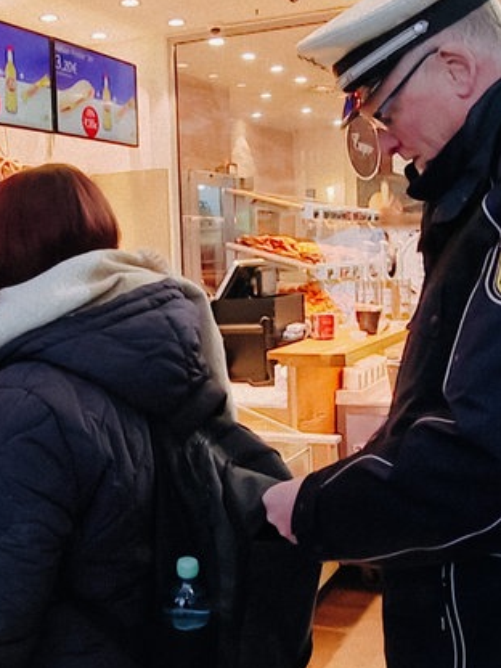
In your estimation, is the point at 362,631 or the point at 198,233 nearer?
the point at 362,631

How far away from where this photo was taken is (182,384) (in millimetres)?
1328

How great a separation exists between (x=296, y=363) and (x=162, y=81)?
200 inches

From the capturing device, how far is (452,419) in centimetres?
101

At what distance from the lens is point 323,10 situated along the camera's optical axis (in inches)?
273

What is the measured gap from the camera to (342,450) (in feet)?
11.9

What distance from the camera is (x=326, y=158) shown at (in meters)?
8.55

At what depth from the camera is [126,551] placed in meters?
1.31

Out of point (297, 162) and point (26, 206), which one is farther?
point (297, 162)

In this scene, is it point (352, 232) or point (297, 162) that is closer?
point (352, 232)

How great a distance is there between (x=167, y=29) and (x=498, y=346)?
7060 millimetres

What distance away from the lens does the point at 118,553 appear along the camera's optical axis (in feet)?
4.28

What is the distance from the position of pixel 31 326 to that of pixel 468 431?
0.66 m

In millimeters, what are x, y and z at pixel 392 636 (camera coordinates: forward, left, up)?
(1224, -204, -435)

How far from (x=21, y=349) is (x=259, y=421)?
212 centimetres

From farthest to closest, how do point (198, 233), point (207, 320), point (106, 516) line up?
point (198, 233) → point (207, 320) → point (106, 516)

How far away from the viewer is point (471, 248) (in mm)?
1108

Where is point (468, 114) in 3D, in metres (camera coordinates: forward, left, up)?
(1.14, -0.29, 0.29)

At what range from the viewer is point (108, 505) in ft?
4.17

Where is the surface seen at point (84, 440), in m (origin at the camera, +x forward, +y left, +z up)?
(1.24, 0.24, -0.15)

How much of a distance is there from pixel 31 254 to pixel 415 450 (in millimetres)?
715

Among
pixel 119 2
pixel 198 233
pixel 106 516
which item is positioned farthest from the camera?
pixel 198 233

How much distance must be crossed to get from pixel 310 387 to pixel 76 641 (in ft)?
7.25
